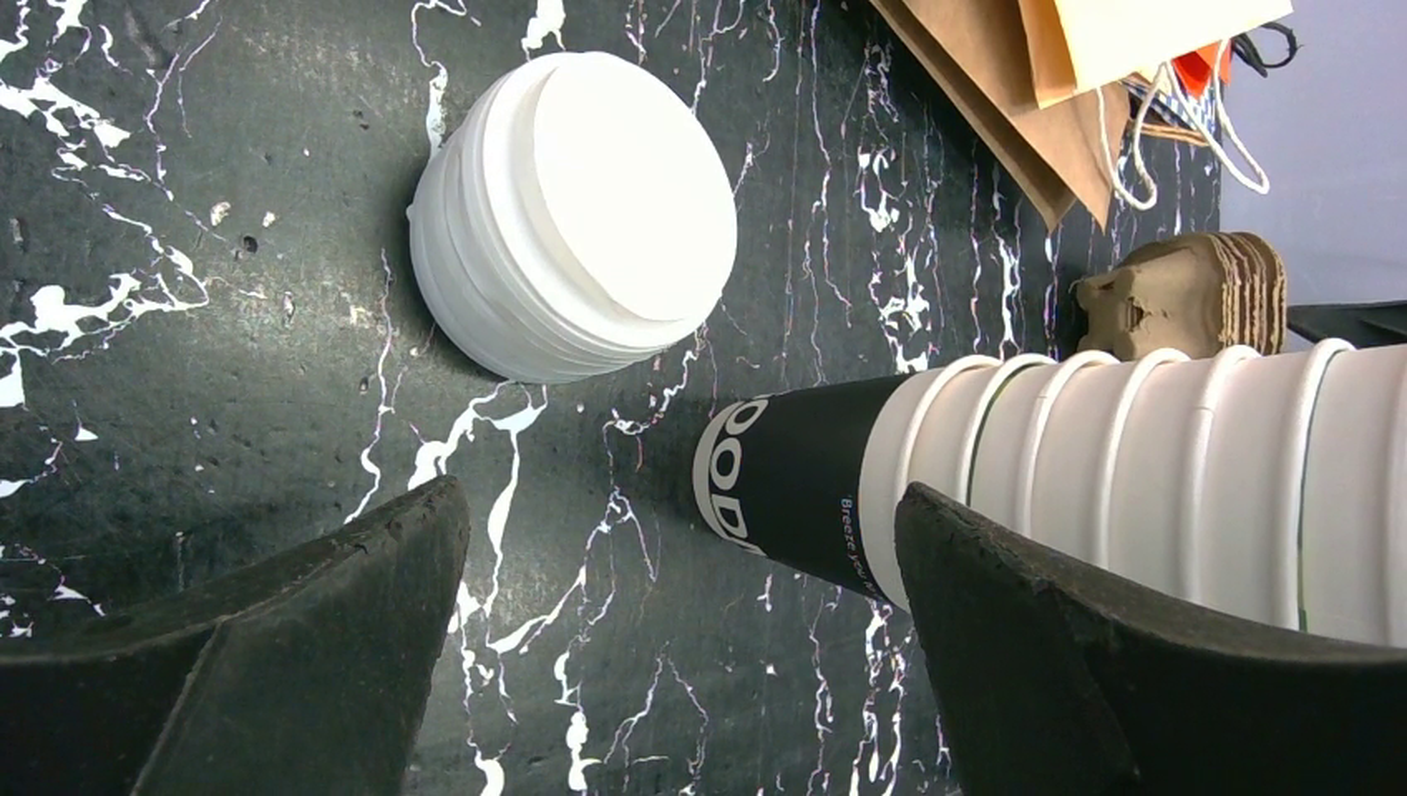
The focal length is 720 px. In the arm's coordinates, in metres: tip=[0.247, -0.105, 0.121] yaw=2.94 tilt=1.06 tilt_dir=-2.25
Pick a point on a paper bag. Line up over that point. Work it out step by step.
Paper bag: at (964, 37)
Spot straight below the gripper: (471, 461)
Offset right in the image ≈ 0.224 m
Offset up in the image ≈ 0.197 m
Image right, in the arm's axes = (cos(yaw), sin(yaw)) = (cos(2.94), sin(2.94)) = (-0.980, 0.200)
Image up, in the arm's axes = (-sin(yaw), cos(yaw)) = (-0.200, -0.980)
Move = offset right × image right + offset up × image up = 0.224 × (-0.980, 0.200) + 0.197 × (-0.200, -0.980) = (-0.259, -0.148) m
New position = tip + move = (0.247, -0.105) + (-0.259, -0.148) = (-0.012, -0.253) m
Length of the move = √((-0.259)² + (-0.148)²) = 0.298 m
Lined up before moving (within 0.02 m)? 0.298 ≥ 0.02, so no
